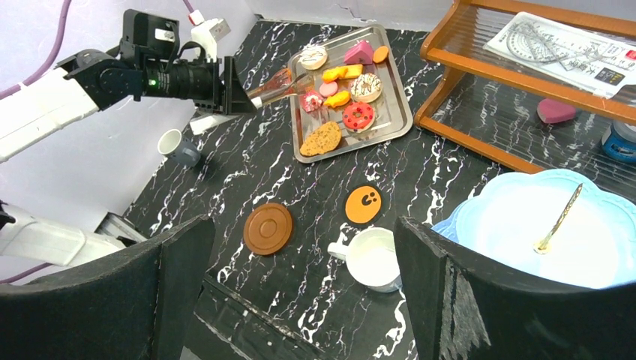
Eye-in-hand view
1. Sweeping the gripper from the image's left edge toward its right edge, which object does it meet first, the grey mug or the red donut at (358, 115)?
the grey mug
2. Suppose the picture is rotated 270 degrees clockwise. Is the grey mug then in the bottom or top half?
bottom
